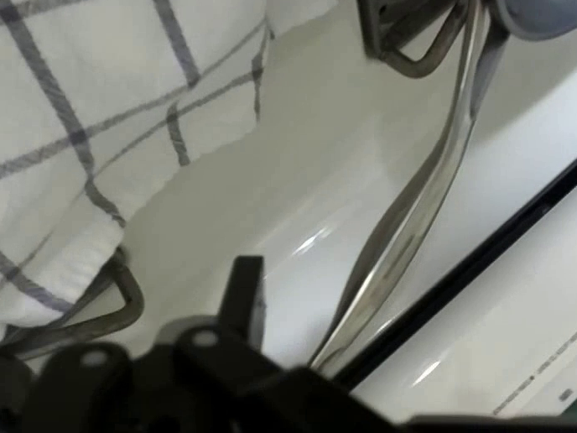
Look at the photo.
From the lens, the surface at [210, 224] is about 35.4 cm away.
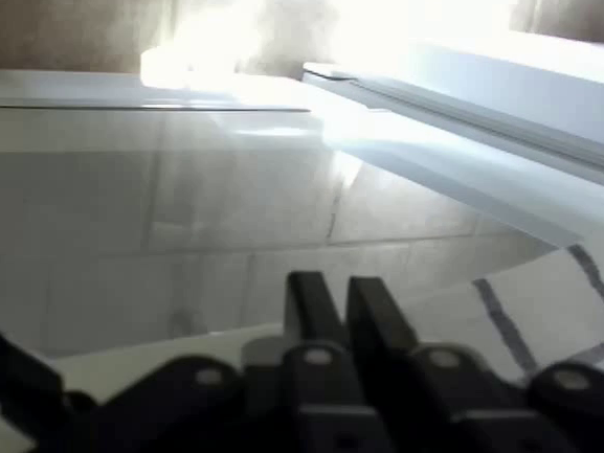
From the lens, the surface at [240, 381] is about 12.2 cm away.
